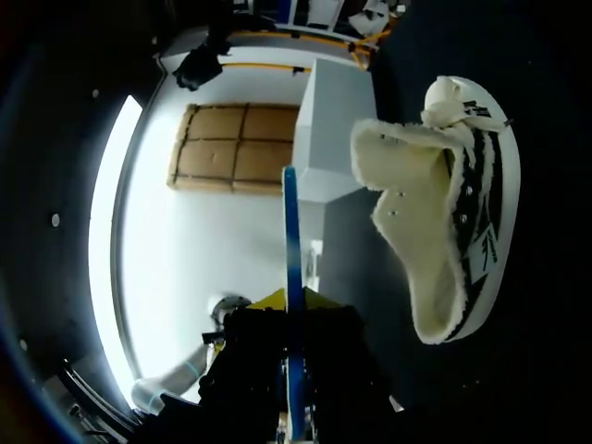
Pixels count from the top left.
- depth of the surface at [158, 231] (m): 1.38
- depth of the surface at [221, 109] (m): 1.45
- depth of the surface at [220, 253] (m): 1.45
